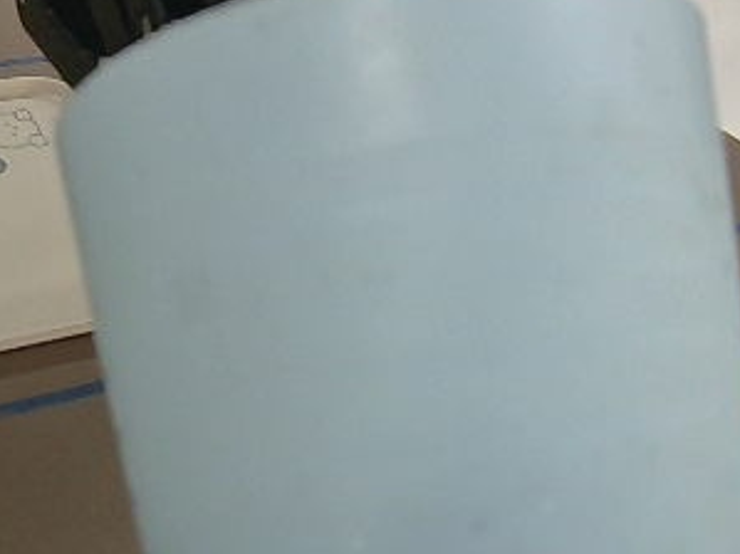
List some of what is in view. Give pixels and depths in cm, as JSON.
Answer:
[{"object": "cup", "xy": [449, 399], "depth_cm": 12.2}]

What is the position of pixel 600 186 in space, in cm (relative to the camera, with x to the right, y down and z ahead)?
(2.5, -1.0, 12.7)

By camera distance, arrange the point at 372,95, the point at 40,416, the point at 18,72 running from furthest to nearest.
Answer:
the point at 18,72
the point at 40,416
the point at 372,95

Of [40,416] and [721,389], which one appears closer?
[721,389]

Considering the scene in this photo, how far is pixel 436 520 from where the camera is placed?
12.3cm

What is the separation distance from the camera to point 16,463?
0.528m

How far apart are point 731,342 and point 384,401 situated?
0.150 ft

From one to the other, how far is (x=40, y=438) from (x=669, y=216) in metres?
0.462

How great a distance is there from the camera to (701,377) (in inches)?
5.30

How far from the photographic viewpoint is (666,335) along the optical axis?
0.131m

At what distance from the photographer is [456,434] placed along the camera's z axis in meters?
0.122

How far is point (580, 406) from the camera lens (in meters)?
0.125

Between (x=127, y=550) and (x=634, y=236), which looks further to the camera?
(x=127, y=550)

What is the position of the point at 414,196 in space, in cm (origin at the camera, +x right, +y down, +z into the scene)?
(0.5, -0.8, 12.0)

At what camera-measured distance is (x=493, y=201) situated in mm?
122

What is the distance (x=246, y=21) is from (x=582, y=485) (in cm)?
6.1

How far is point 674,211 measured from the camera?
0.438 feet
